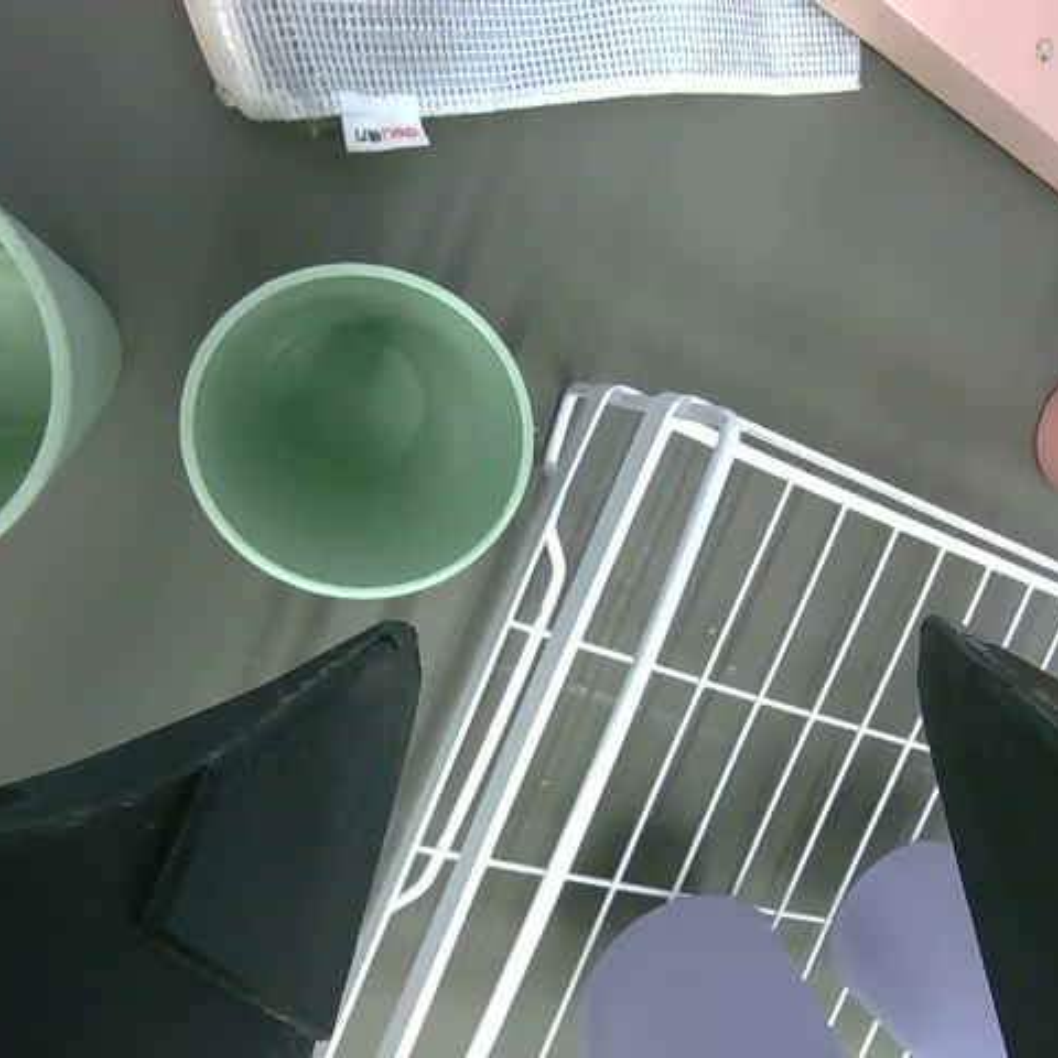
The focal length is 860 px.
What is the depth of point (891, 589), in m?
0.39
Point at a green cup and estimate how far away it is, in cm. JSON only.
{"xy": [362, 430], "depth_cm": 29.5}
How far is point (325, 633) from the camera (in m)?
0.30
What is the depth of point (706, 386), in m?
0.34
